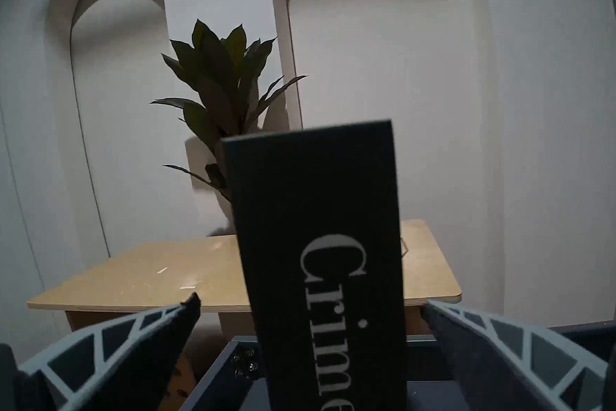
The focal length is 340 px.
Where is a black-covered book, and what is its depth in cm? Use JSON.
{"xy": [314, 192], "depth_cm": 7.9}
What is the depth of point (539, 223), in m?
1.229
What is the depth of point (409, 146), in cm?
144.8
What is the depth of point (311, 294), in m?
0.085
